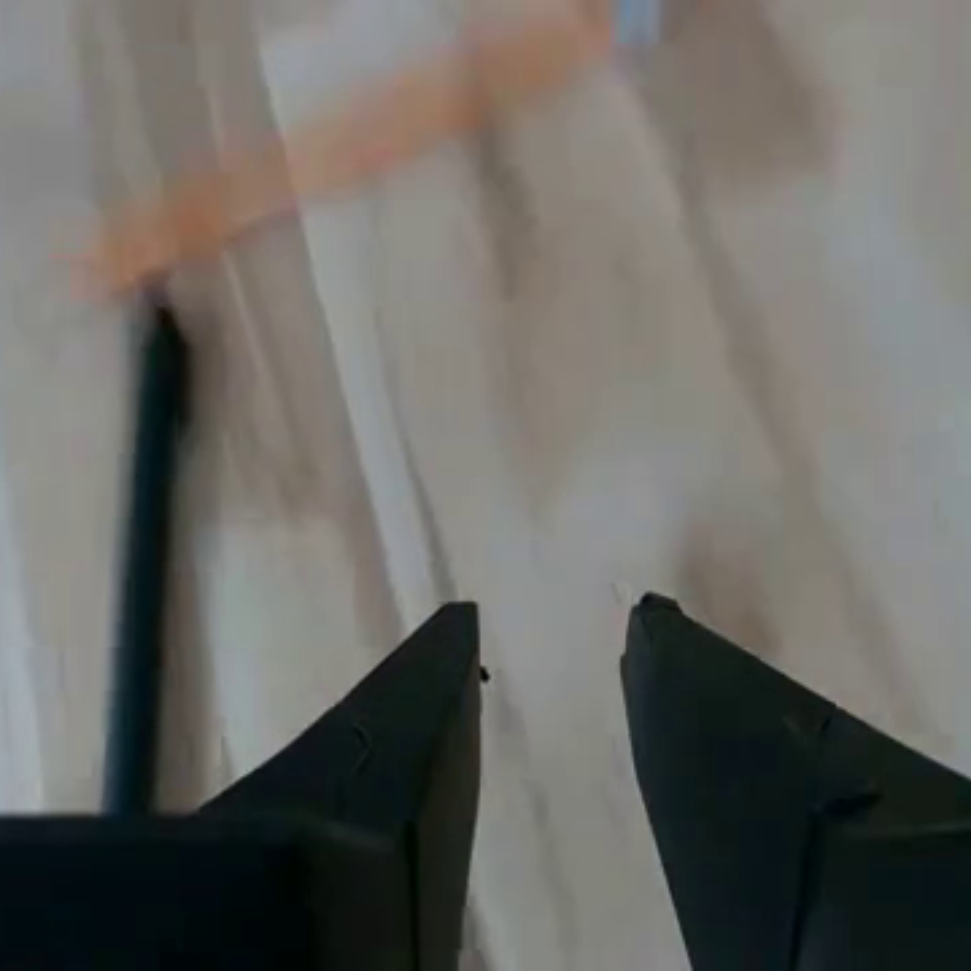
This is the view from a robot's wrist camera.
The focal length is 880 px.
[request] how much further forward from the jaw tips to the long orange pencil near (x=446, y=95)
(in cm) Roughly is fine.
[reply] 15
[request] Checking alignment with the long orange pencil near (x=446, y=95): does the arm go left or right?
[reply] left
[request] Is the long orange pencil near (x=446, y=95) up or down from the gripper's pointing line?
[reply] up
